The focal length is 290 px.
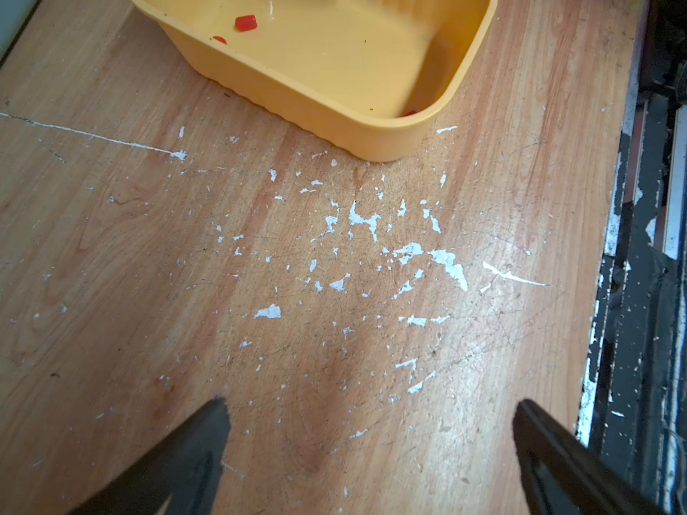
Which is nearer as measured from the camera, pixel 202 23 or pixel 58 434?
pixel 58 434

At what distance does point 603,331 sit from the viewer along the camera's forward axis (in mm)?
203

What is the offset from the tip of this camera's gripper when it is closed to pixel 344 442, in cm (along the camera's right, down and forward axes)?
(-0.7, 6.7, 9.9)

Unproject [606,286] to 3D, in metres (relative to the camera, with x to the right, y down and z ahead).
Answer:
(0.207, 0.021, 0.210)

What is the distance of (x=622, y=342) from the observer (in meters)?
0.201

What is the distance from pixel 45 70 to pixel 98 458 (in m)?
0.290

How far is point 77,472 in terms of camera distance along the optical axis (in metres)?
0.199

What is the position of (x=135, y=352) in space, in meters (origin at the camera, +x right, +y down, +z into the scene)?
(-0.140, 0.060, 0.212)

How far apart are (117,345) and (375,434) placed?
0.185m

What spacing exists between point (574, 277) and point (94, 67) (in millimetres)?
429

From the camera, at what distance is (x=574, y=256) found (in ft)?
0.701

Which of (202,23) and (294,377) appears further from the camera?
(202,23)

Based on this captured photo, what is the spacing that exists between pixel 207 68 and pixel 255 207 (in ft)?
0.370

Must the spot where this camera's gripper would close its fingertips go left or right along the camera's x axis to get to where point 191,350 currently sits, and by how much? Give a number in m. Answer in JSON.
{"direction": "left", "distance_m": 0.112}

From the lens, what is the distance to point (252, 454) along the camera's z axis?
0.196 m

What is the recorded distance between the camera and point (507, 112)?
24.1 cm

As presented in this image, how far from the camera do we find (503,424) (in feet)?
0.632

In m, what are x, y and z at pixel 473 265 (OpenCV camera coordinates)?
(0.101, 0.006, 0.215)

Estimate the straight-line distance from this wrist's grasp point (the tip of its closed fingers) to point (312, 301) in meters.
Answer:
0.123

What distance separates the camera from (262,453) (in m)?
0.196

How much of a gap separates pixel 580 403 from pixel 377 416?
0.144 m

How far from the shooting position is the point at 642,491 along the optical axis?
181 mm

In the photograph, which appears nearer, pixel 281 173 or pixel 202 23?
pixel 281 173

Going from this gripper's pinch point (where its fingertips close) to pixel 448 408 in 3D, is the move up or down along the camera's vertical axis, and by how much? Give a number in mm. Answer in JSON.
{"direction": "down", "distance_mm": 50}

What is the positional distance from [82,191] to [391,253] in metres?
0.242
